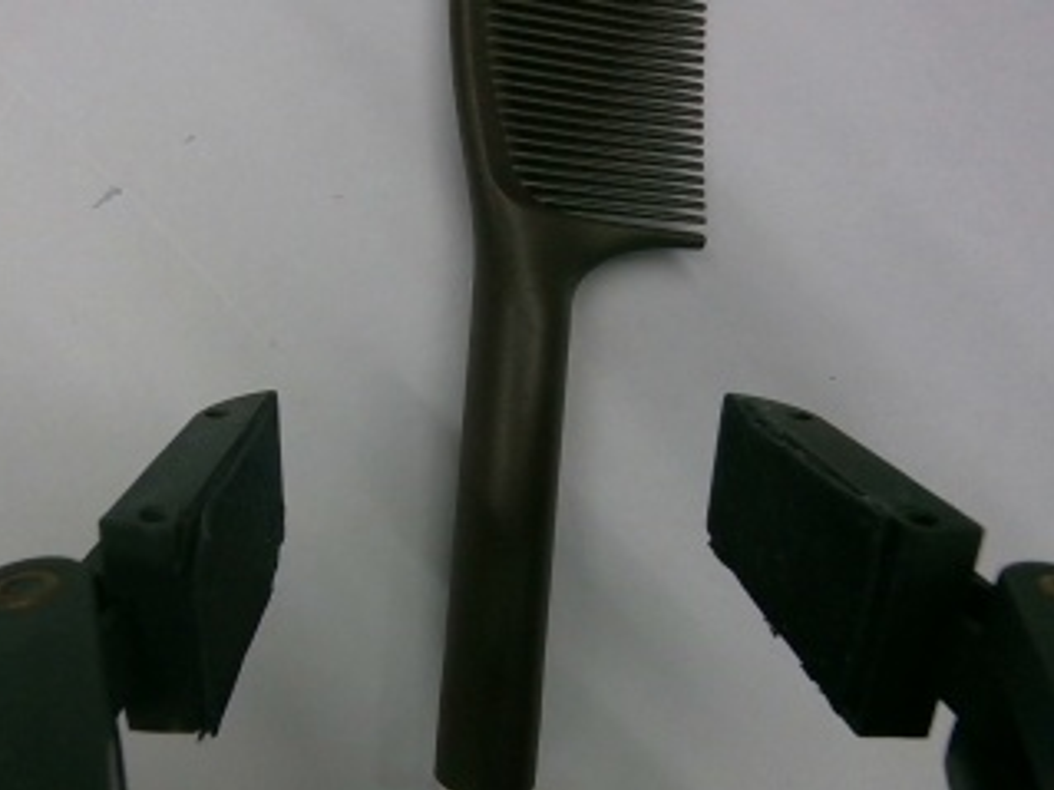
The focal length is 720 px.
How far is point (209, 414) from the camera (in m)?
0.092
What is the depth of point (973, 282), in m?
0.150
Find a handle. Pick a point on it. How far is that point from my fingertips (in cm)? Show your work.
Where the fingertips would meet: at (491, 437), depth: about 11.2 cm
Handle: at (510, 437), depth: about 13.0 cm
Ahead = object depth - fingertip depth = 13.0 - 11.2 = 1.8 cm
Right of the fingertips: about 0.5 cm
Down from the fingertips: about 0.1 cm
Total distance = sqrt(ahead^2 + right^2 + down^2) = sqrt(1.8^2 + 0.5^2 + 0.1^2) = 1.9 cm
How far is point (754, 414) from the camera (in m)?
0.092
